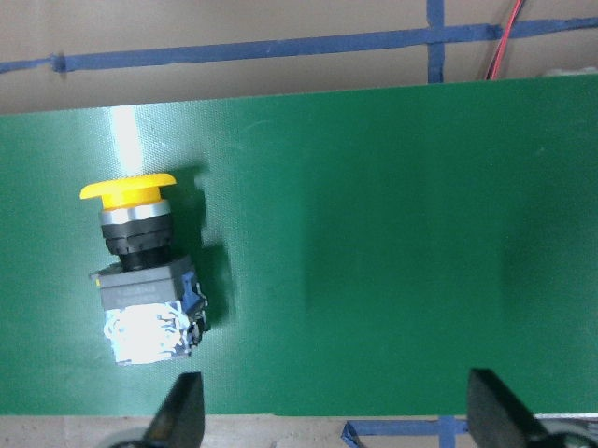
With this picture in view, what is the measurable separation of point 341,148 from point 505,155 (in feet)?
0.24

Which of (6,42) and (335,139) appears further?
(6,42)

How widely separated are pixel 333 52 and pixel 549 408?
0.721 feet

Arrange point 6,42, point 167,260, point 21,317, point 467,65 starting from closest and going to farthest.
point 167,260, point 21,317, point 467,65, point 6,42

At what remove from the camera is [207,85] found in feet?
0.89

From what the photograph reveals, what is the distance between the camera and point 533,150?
19.0 cm

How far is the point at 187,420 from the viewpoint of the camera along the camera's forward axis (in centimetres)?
12.6

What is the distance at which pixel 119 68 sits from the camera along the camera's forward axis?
0.28 meters

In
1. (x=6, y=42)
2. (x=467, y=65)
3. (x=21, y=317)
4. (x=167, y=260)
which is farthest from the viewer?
(x=6, y=42)

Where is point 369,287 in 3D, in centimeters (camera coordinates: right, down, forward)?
(3.2, 3.0, 20.1)

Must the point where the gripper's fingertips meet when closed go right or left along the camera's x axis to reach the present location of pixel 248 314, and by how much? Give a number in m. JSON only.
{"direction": "left", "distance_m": 0.037}

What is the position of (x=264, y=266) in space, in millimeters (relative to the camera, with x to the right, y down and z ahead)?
(-17, 20, 205)

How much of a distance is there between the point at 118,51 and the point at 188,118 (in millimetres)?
115

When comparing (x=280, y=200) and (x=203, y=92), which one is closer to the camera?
(x=280, y=200)

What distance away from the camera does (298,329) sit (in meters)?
0.20

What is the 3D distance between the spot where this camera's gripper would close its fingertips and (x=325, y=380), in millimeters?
47

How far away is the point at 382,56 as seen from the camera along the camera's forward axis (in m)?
0.26

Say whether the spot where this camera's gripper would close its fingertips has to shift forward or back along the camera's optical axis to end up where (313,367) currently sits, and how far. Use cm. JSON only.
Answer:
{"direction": "forward", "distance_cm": 4.5}

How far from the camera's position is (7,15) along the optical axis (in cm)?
27.9

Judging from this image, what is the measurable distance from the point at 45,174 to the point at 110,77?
0.10 meters

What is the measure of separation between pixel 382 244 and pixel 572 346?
9.6 centimetres

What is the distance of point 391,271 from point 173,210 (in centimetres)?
10.6

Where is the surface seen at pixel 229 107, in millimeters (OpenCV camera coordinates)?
(-33, -53, 198)

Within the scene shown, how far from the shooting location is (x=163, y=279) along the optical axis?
0.590 feet

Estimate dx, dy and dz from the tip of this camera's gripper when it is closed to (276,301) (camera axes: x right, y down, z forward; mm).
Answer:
(-24, -21, 45)

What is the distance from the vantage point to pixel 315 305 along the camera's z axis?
0.20 metres

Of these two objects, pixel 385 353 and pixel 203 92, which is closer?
pixel 385 353
